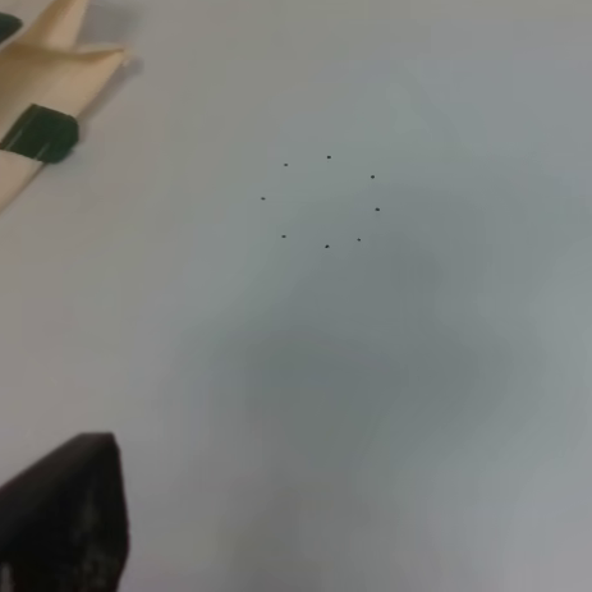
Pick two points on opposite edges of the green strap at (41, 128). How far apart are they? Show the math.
Real span: about 4.0 cm
Opposite edges: (33, 159), (47, 108)
Span in pixels = sqrt((47 - 33)^2 + (159 - 108)^2) = 53 px
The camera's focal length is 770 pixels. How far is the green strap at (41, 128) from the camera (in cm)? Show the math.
Depth = focal length * real span / span in pixels = 770 * 4.0 / 53 = 58.1 cm
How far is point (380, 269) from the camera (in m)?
0.483
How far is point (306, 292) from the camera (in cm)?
47.2
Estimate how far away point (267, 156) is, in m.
0.553
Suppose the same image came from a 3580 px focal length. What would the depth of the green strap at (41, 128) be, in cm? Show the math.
Depth = focal length * real span / span in pixels = 3580 * 4.0 / 53 = 270.2 cm
